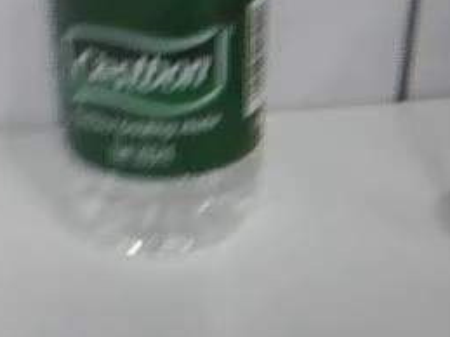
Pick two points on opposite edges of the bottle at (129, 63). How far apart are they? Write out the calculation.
Actual size ≈ 5.5 cm
Edges: (56, 63), (264, 63)
Apparent size = 264 - 56 = 208 px
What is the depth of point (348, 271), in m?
0.235
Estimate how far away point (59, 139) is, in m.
0.315
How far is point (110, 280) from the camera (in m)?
0.238
